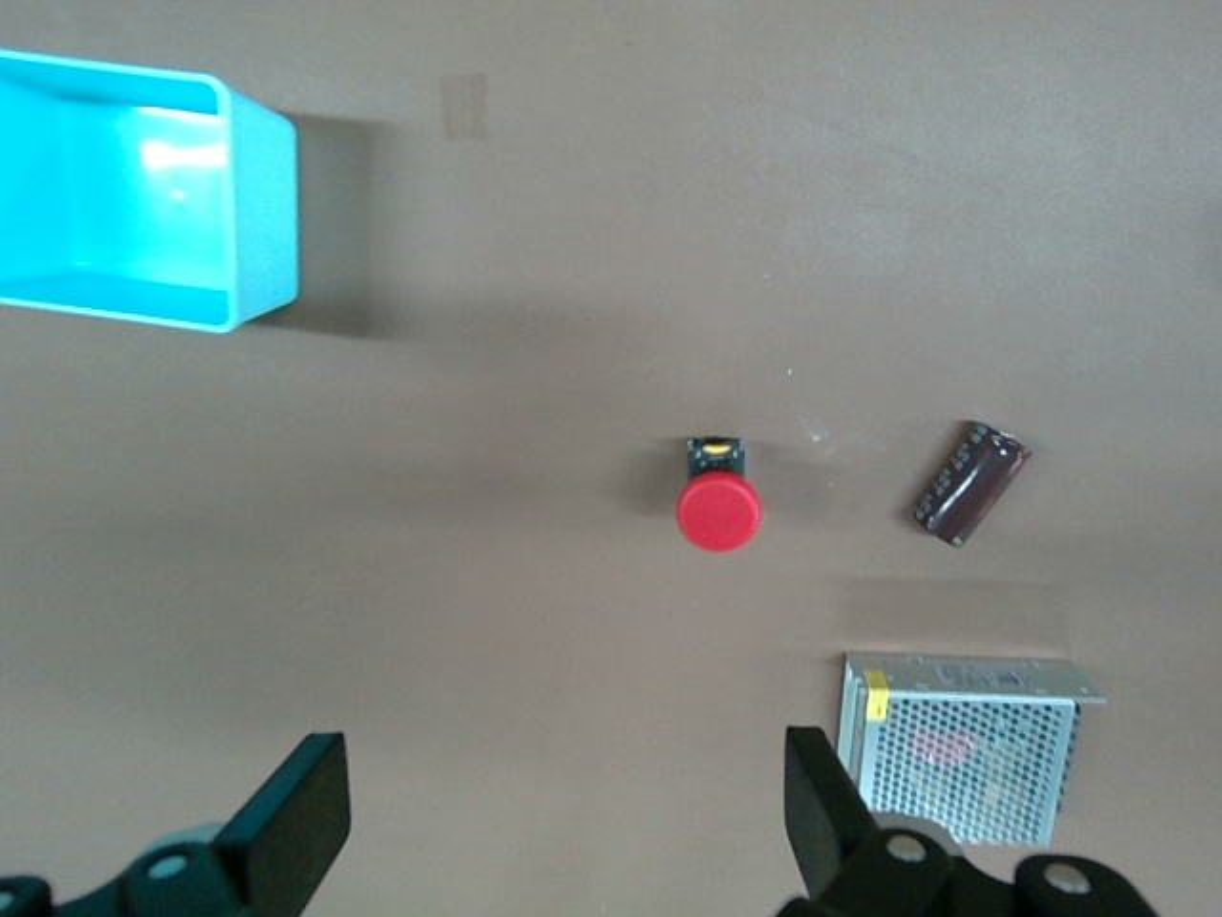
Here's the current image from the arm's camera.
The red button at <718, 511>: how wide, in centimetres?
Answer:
3.8 cm
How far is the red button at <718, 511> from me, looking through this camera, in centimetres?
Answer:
33.7 cm
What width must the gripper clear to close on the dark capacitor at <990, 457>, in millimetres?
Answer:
30 mm
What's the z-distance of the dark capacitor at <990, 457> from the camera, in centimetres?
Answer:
36.9 cm
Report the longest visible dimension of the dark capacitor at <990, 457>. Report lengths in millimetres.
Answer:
60 mm
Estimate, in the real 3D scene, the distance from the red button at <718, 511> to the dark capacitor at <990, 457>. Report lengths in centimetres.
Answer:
14.6 cm
